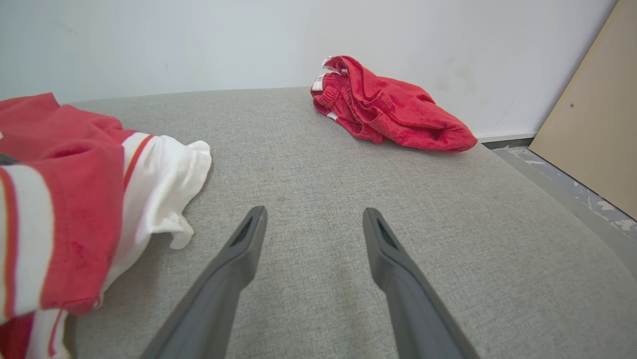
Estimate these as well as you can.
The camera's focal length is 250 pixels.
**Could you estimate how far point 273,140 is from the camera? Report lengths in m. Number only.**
0.257

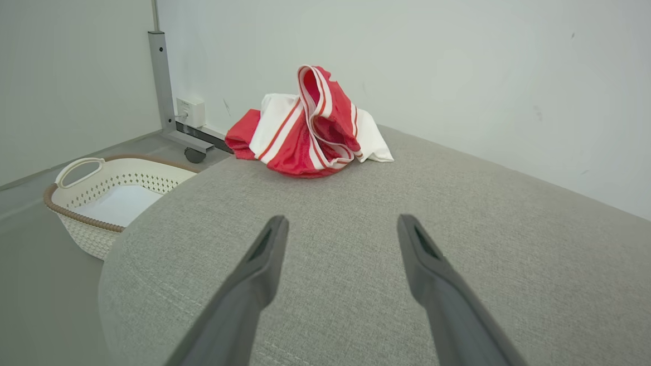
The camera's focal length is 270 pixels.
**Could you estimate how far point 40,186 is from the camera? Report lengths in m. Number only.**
0.713

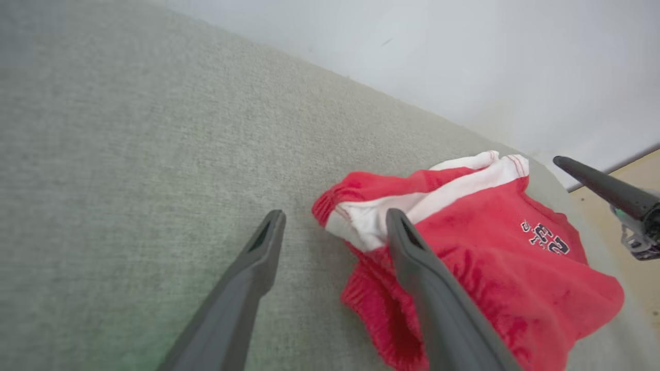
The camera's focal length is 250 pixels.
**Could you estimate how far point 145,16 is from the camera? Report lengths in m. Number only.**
0.174

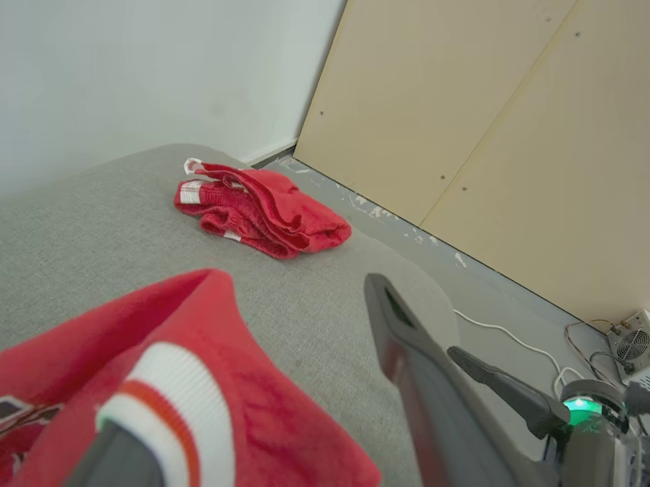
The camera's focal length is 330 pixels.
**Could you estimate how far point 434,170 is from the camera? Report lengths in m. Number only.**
1.256

